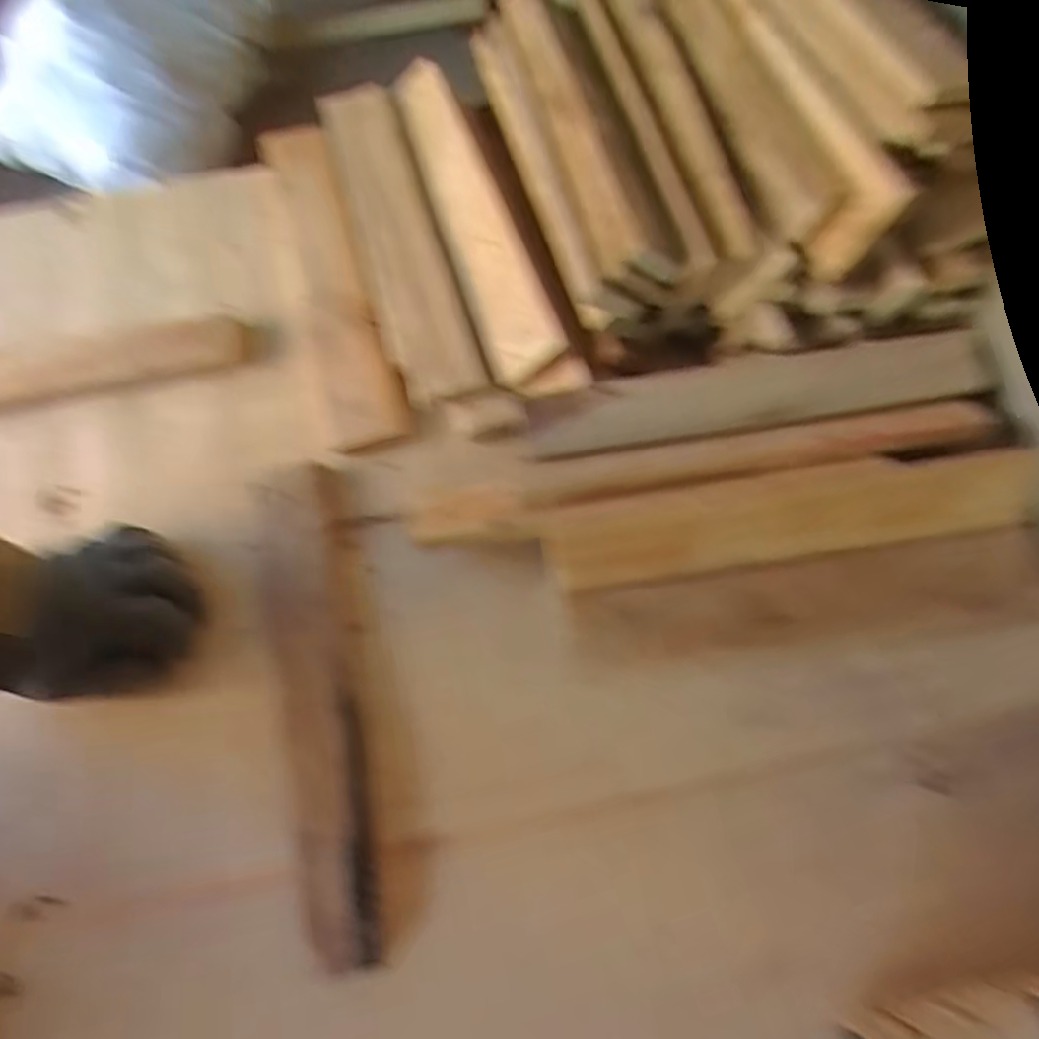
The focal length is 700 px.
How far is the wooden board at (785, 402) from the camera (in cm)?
52.1
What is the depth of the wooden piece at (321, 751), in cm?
48.2
